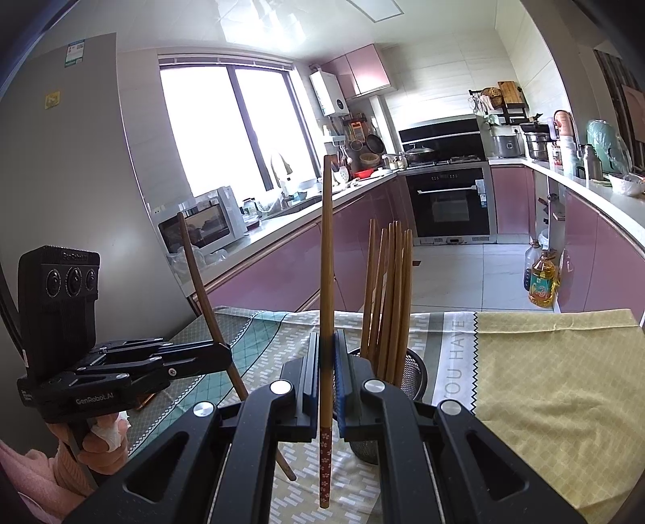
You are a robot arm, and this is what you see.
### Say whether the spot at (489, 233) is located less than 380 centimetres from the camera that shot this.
Yep

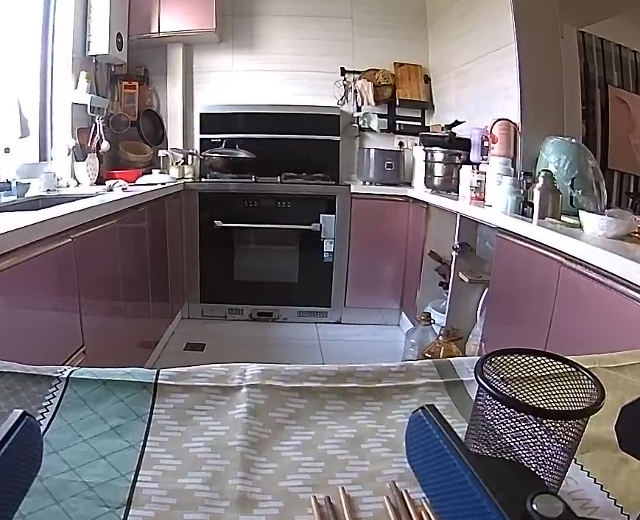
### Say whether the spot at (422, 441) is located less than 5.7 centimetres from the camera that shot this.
Nope

